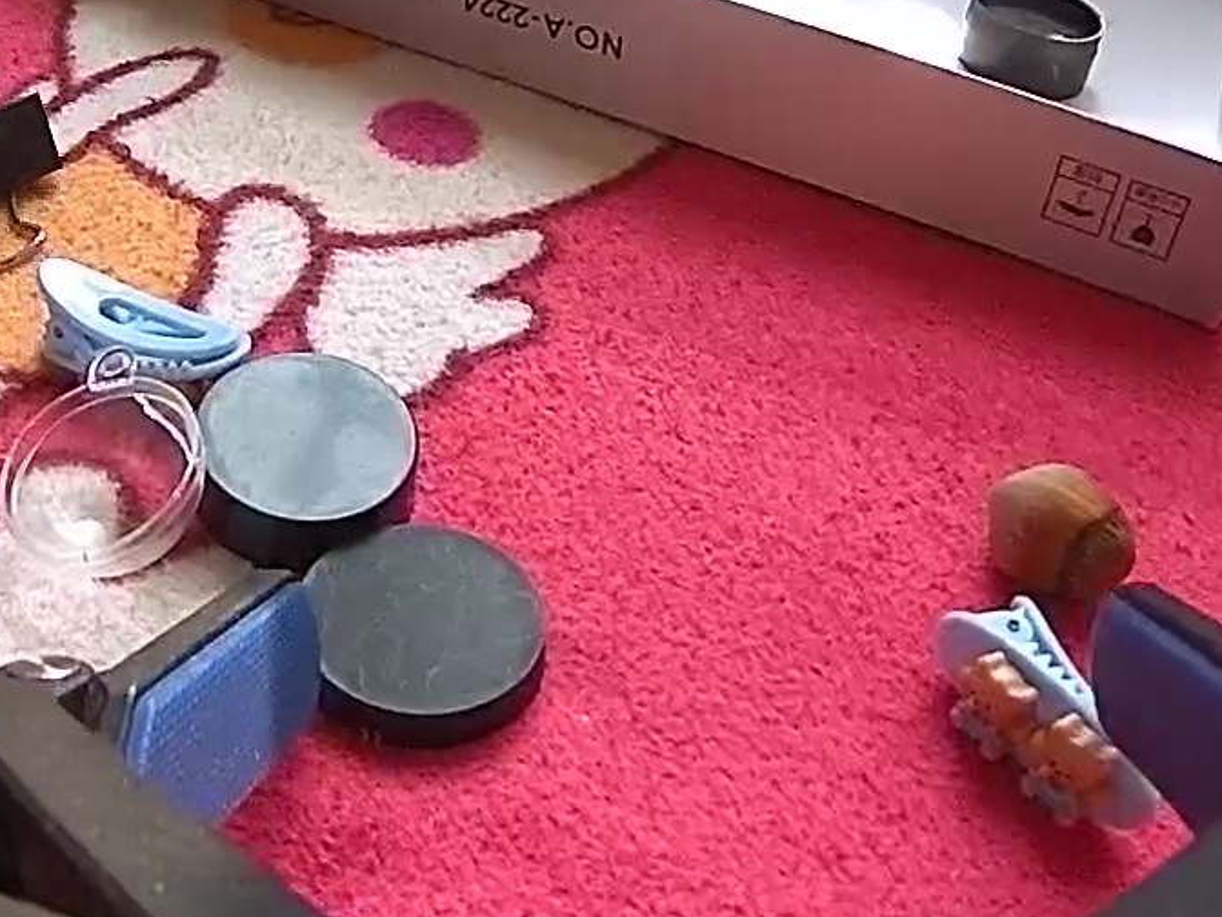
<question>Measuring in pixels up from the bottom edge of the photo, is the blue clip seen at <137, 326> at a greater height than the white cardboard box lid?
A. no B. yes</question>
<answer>A</answer>
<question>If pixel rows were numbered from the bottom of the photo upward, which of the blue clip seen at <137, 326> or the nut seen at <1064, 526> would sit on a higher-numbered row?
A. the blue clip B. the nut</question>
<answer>A</answer>
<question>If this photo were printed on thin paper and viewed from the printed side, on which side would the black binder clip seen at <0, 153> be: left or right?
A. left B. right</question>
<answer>A</answer>
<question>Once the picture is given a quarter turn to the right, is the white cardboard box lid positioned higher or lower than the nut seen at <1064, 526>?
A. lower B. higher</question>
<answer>B</answer>
